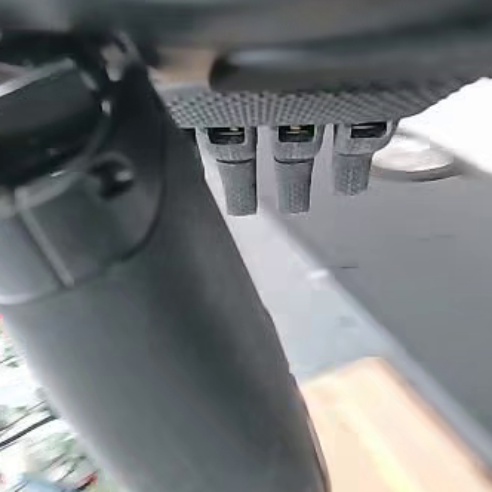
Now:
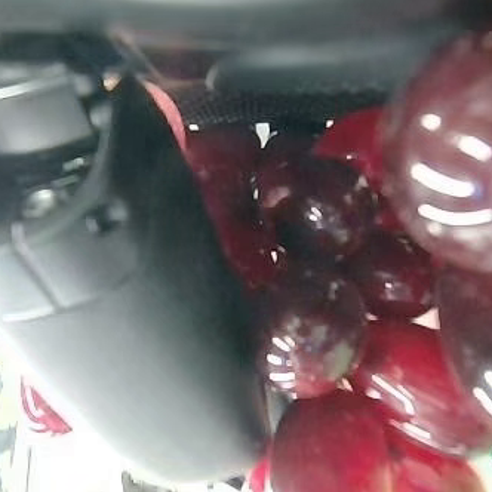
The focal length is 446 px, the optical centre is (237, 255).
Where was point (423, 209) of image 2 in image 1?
out of view
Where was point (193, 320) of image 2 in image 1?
moved
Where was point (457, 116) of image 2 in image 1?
out of view
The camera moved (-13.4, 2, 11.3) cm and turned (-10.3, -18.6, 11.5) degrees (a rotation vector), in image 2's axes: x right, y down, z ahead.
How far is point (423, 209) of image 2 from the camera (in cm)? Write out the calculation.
In image 1: out of view, so can't triangulate
Depth: about 5.7 cm
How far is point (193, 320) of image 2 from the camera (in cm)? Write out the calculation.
In image 1: it moved, so can't triangulate
Depth: about 6.6 cm
